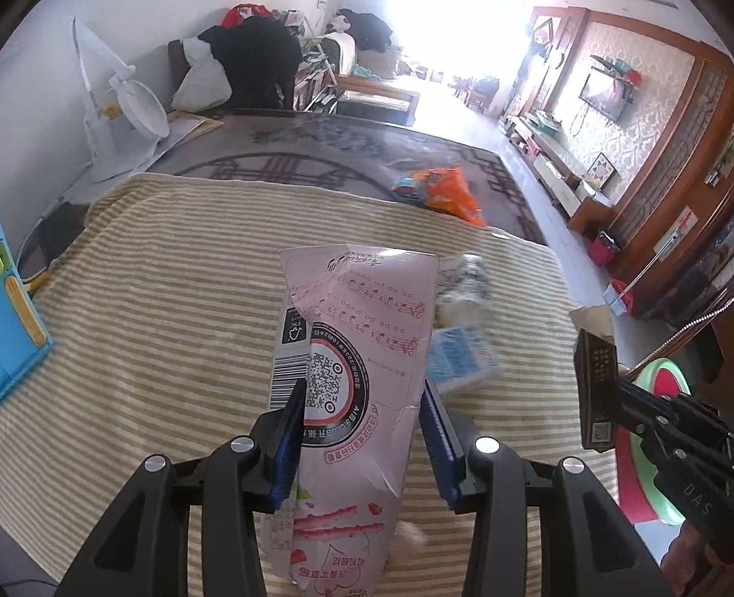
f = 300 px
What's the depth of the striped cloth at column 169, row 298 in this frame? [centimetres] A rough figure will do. 25cm
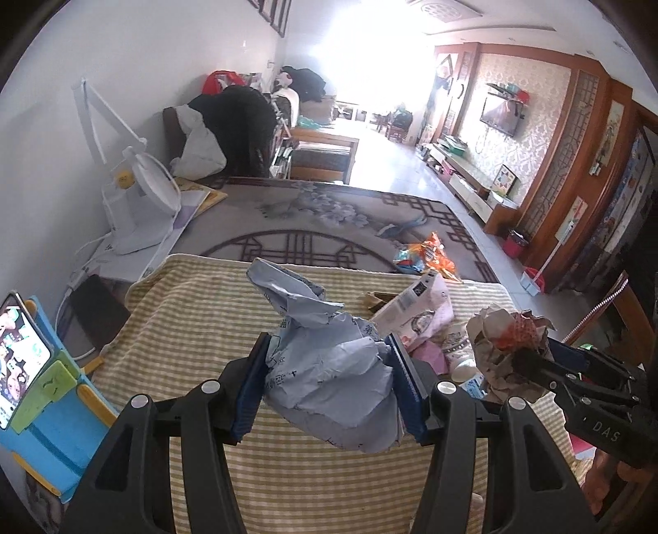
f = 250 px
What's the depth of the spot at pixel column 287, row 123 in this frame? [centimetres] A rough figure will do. 164cm
